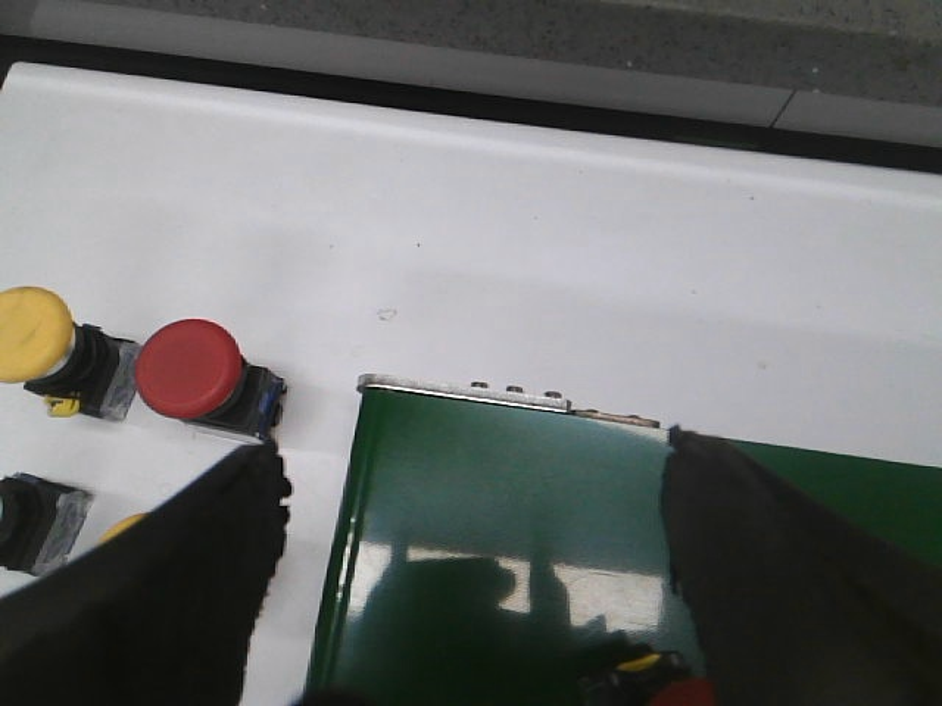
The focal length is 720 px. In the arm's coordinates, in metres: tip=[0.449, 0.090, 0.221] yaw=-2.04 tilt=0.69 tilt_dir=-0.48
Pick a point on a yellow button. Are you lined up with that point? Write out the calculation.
Yellow button: pixel (33, 331)
Where the gripper would land, going straight down: (451, 555)
Offset right in the picture ≈ -0.156 m
Offset up in the picture ≈ 0.074 m
Picture right, in the arm's axes = (cos(yaw), sin(yaw)) = (cos(-2.04), sin(-2.04)) = (-0.452, -0.892)
Picture up, in the arm's axes = (-sin(yaw), cos(yaw)) = (0.892, -0.452)
Move = offset right · picture right + offset up · picture up = -0.156 · (-0.452, -0.892) + 0.074 · (0.892, -0.452) = (0.137, 0.106) m
New position = tip + move = (0.449, 0.090) + (0.137, 0.106) = (0.586, 0.196) m
Distance to move = √(0.137² + 0.106²) = 0.173 m
Lined up (within 0.02 m)? 0.173 ≥ 0.02, so no
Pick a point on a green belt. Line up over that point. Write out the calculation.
Green belt: pixel (501, 502)
Where the gripper would land, going straight down: (451, 555)
Offset right in the picture ≈ 0.017 m
Offset up in the picture ≈ 0.018 m
Picture right, in the arm's axes = (cos(yaw), sin(yaw)) = (cos(-2.04), sin(-2.04)) = (-0.452, -0.892)
Picture up, in the arm's axes = (-sin(yaw), cos(yaw)) = (0.892, -0.452)
Move = offset right · picture right + offset up · picture up = 0.017 · (-0.452, -0.892) + 0.018 · (0.892, -0.452) = (0.008, -0.023) m
New position = tip + move = (0.449, 0.090) + (0.008, -0.023) = (0.457, 0.067) m
Distance to move = √(0.008² + (-0.023)²) = 0.024 m
Lined up already (within 0.02 m)? 0.024 ≥ 0.02, so no
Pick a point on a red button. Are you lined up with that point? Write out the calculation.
Red button: pixel (189, 369)
Where the gripper would land, going straight down: (451, 555)
Offset right in the picture ≈ -0.097 m
Offset up in the picture ≈ 0.061 m
Picture right, in the arm's axes = (cos(yaw), sin(yaw)) = (cos(-2.04), sin(-2.04)) = (-0.452, -0.892)
Picture up, in the arm's axes = (-sin(yaw), cos(yaw)) = (0.892, -0.452)
Move = offset right · picture right + offset up · picture up = -0.097 · (-0.452, -0.892) + 0.061 · (0.892, -0.452) = (0.098, 0.059) m
New position = tip + move = (0.449, 0.090) + (0.098, 0.059) = (0.547, 0.149) m
Distance to move = √(0.098² + 0.059²) = 0.114 m
Lined up (within 0.02 m)? 0.114 ≥ 0.02, so no
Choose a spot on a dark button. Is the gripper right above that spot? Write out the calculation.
Dark button: pixel (22, 515)
Where the gripper would land, going straight down: (451, 555)
Offset right in the picture ≈ -0.163 m
Offset up in the picture ≈ 0.010 m
Picture right, in the arm's axes = (cos(yaw), sin(yaw)) = (cos(-2.04), sin(-2.04)) = (-0.452, -0.892)
Picture up, in the arm's axes = (-sin(yaw), cos(yaw)) = (0.892, -0.452)
Move = offset right · picture right + offset up · picture up = -0.163 · (-0.452, -0.892) + 0.010 · (0.892, -0.452) = (0.083, 0.141) m
New position = tip + move = (0.449, 0.090) + (0.083, 0.141) = (0.532, 0.231) m
Distance to move = √(0.083² + 0.141²) = 0.164 m
Lined up (within 0.02 m)? 0.164 ≥ 0.02, so no
